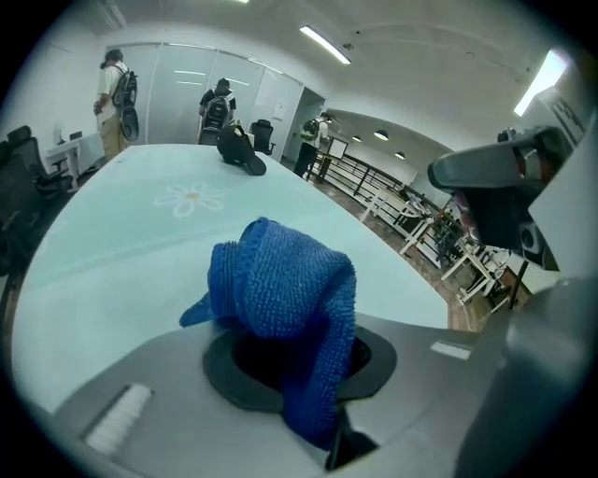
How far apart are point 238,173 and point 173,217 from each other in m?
0.306

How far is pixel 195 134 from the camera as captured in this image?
2.114m

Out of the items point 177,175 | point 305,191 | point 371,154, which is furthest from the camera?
point 371,154

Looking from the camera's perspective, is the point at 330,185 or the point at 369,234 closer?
the point at 369,234

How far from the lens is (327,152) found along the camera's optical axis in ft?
10.126

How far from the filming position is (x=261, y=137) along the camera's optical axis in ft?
9.330

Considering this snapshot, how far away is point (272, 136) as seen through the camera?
10.496ft

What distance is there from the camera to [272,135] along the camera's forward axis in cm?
318.4

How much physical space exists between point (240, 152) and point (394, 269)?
594 millimetres

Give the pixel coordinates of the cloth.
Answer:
[281,300]

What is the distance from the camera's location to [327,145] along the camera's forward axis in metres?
3.019

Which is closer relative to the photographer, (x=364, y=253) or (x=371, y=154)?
(x=364, y=253)

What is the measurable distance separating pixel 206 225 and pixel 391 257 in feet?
1.515

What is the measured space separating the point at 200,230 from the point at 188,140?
342.6 centimetres

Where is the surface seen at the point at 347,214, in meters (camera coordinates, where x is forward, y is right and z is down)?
(0.483, 0.171, -0.080)

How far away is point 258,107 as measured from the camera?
2.474 meters

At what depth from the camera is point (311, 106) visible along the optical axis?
11.249 ft

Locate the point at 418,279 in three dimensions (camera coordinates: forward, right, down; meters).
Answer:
(0.326, 0.343, 0.124)
